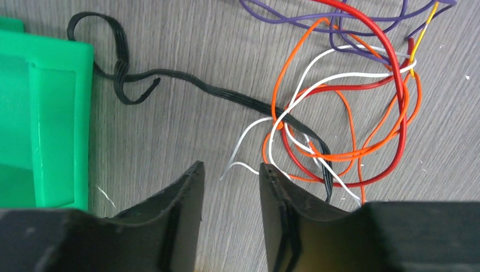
* **remaining stroke from the gripper tips to the green compartment tray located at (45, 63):** 2.3 cm
* **the green compartment tray lateral displacement from the fingertips:** left by 9.3 cm
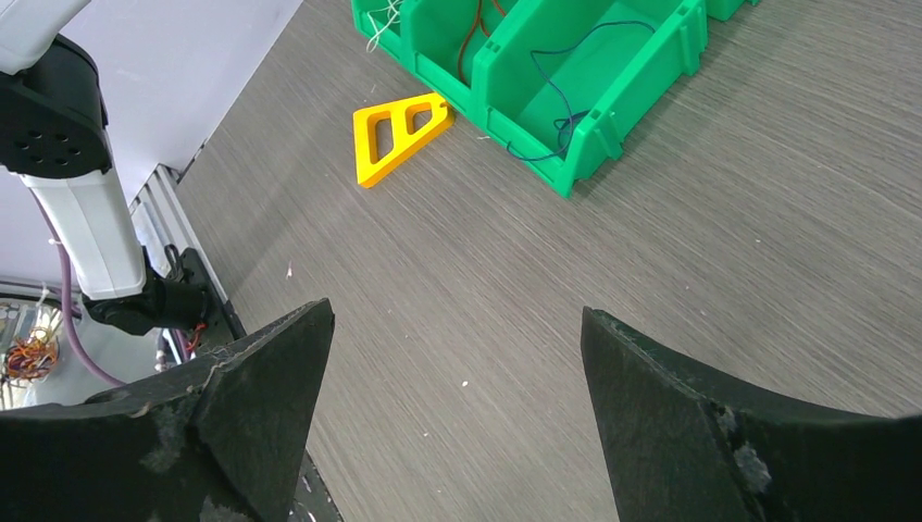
* **remaining stroke from the gripper tips to the yellow triangle:** 37.8 cm
* **the yellow triangle lateral displacement from the fingertips:** left by 7.0 cm
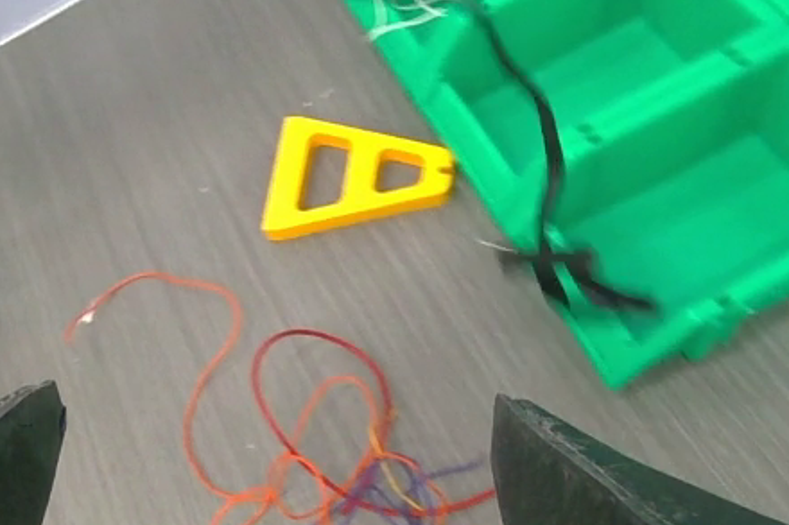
* **remaining stroke from the gripper tips to the green compartment tray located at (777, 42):** 30.0 cm
* **the green compartment tray lateral displacement from the fingertips:** right by 26.7 cm
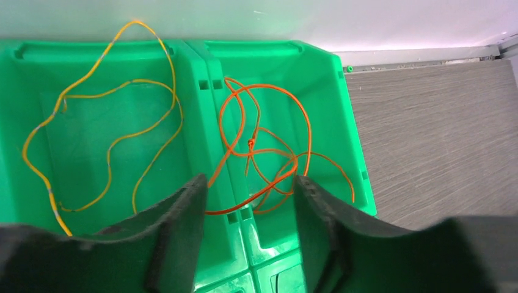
* **remaining stroke from the gripper tips to the green tray located at (286, 64):** 15.6 cm
* **the green tray located at (286, 64) lateral displacement from the fingertips:** right by 3.2 cm
